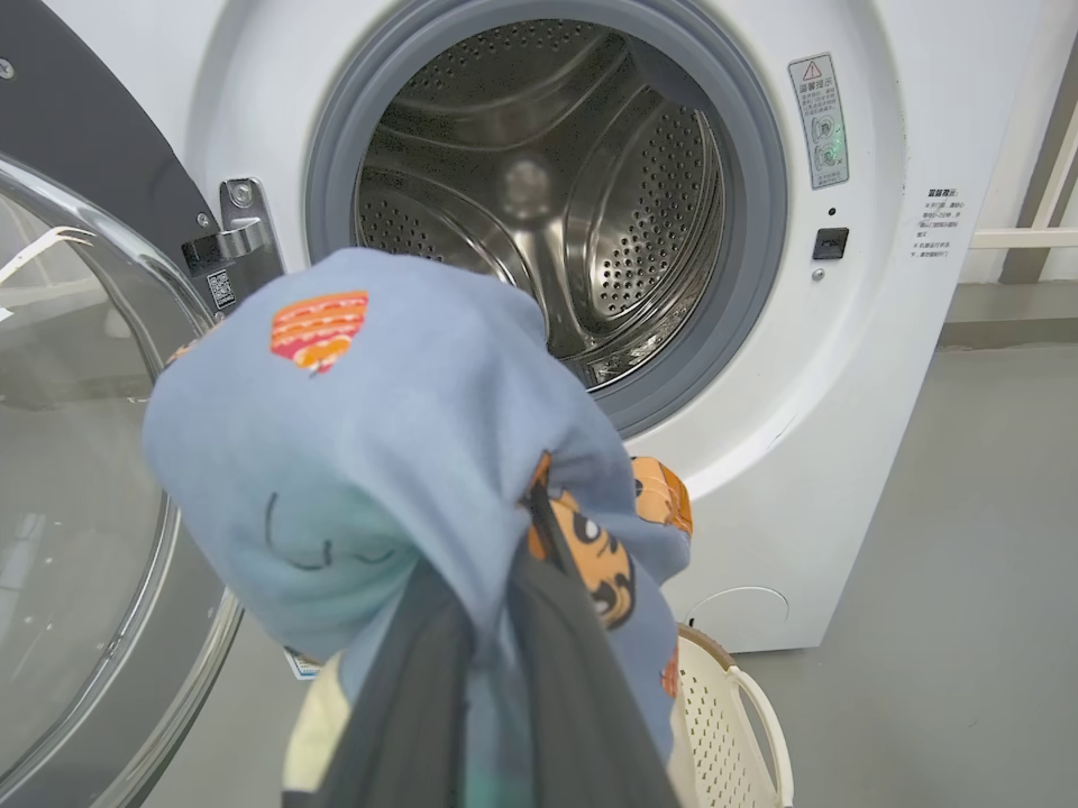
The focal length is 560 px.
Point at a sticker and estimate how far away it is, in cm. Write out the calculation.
Pixel: (810, 71)
Opposite edges: (809, 58), (834, 183)
Apparent span = √((834 - 809)² + (183 - 58)²) = 127 px
True span ≈ 7.9 cm
Depth = focal length × true span / apparent span = 560 × 7.9 / 127 = 34.8 cm
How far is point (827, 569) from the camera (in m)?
0.519
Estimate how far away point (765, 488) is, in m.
0.467
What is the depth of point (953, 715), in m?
0.531
